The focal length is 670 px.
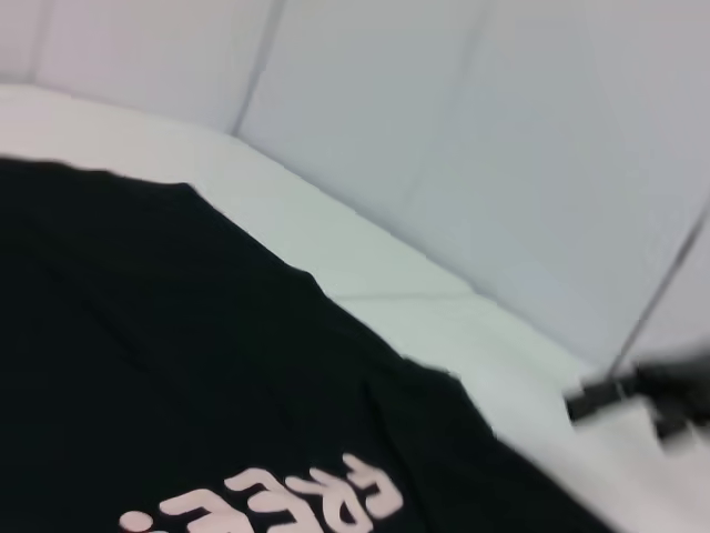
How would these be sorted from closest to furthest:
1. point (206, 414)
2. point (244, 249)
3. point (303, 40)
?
point (206, 414) < point (244, 249) < point (303, 40)

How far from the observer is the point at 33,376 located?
0.346m

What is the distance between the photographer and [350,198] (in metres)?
1.076

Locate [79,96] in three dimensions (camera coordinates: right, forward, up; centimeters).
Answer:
(-37.7, 96.0, 24.6)

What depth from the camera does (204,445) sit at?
13.95 inches

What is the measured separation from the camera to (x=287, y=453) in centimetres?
38.1

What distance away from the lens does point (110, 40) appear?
0.953 metres

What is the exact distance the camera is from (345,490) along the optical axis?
0.374 m

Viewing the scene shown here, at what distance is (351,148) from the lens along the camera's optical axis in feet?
3.522

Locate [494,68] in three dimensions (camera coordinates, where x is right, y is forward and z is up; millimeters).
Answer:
(203, 941, 281)

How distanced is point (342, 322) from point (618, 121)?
49.0 cm

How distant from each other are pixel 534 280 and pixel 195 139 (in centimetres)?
54.2

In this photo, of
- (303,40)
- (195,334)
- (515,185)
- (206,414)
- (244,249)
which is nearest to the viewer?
(206,414)

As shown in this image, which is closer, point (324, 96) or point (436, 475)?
point (436, 475)

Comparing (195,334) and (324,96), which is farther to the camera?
(324,96)

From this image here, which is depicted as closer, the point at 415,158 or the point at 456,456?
the point at 456,456

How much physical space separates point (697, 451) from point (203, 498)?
623 millimetres

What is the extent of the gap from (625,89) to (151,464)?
0.756 m

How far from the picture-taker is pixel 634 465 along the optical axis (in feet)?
2.021

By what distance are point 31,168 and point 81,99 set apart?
387 millimetres

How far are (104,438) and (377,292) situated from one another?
44.4cm

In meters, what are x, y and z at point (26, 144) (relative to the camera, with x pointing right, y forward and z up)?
(-0.317, 0.673, 0.124)

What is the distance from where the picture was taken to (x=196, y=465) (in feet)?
1.109
